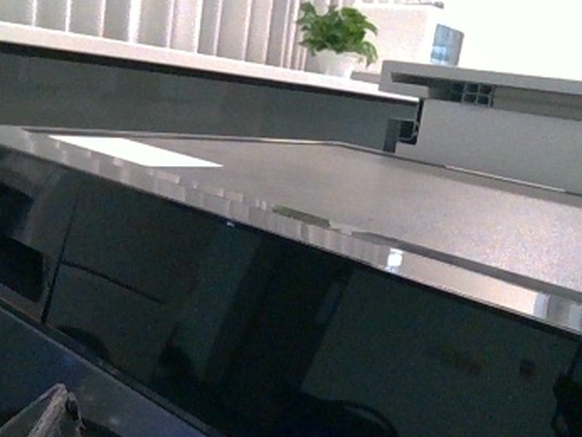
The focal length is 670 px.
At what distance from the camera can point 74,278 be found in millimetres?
386

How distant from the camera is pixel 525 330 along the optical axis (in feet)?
0.751

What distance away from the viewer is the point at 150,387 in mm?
346

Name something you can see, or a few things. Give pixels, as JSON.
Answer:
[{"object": "potted plant", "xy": [335, 36]}]

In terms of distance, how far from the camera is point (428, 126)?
2.761ft

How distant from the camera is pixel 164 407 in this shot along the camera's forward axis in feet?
1.117

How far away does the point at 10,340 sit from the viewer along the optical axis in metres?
0.416

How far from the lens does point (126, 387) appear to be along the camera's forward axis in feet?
1.167
